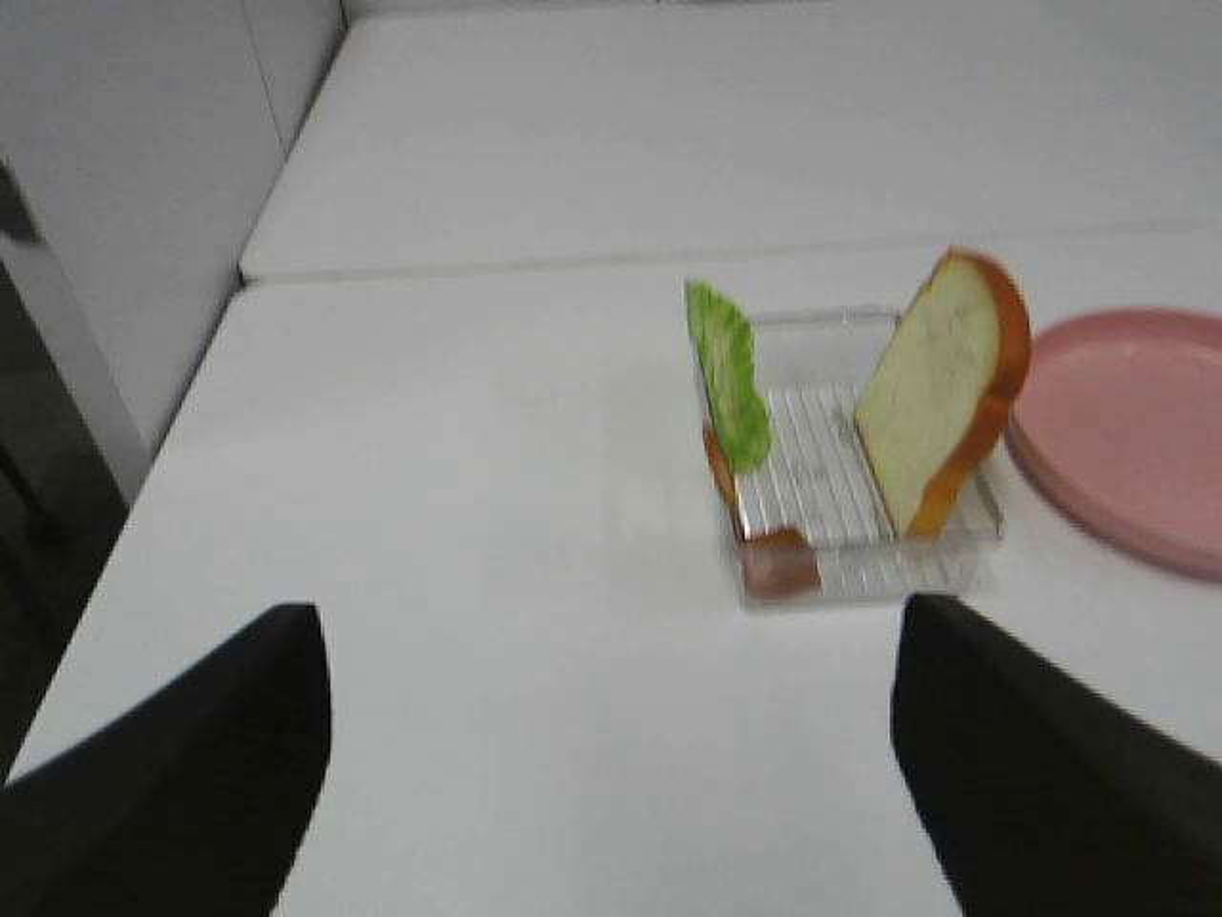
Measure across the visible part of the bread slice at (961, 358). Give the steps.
True size ≈ 14.0 cm
Endpoints: (884, 500), (1007, 274)
Size in pixels = √((1007 − 884)² + (500 − 274)²) = 257 px
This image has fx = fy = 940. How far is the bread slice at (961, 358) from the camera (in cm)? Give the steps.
Depth = focal length × true size ÷ size in pixels = 940 × 14.0 ÷ 257 = 51.2 cm
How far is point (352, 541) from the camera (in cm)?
53.2
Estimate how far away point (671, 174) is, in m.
0.853
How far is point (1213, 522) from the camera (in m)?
0.512
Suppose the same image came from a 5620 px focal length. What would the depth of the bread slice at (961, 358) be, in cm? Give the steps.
Depth = focal length × true size ÷ size in pixels = 5620 × 14.0 ÷ 257 = 306.1 cm
